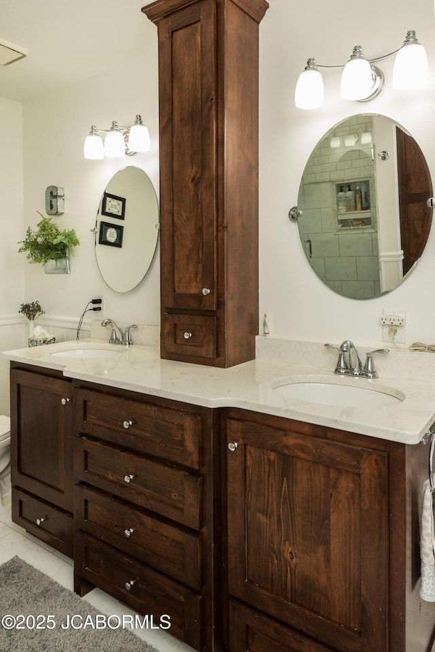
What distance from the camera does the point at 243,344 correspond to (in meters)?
1.98

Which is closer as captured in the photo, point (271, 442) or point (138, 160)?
point (271, 442)

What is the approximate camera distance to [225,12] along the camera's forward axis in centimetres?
177

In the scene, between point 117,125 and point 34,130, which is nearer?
point 117,125

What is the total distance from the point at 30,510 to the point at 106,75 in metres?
2.47

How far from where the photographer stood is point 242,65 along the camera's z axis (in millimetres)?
1887

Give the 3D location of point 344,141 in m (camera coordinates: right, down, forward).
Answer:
(0.52, -0.75, 1.78)

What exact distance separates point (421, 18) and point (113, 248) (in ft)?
6.05

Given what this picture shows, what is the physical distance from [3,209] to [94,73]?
3.75 ft

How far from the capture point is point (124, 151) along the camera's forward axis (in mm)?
2492

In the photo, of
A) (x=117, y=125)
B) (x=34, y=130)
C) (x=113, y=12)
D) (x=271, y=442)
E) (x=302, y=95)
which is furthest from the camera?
(x=34, y=130)

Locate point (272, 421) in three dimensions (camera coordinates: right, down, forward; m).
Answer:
(0.17, 0.29, 1.33)

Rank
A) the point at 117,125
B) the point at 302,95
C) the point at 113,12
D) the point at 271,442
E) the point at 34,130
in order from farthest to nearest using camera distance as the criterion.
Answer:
the point at 34,130, the point at 117,125, the point at 113,12, the point at 302,95, the point at 271,442

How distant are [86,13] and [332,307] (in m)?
1.80

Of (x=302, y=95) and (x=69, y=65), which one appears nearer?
(x=302, y=95)

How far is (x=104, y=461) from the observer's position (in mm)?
1704

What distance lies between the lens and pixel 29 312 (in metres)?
3.04

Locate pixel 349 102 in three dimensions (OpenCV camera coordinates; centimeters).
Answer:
(53, -90, 177)

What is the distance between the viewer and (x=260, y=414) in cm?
135

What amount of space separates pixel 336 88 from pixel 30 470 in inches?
86.3

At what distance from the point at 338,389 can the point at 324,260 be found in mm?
553

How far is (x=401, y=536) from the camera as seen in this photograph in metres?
1.10

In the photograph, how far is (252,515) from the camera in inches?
54.1
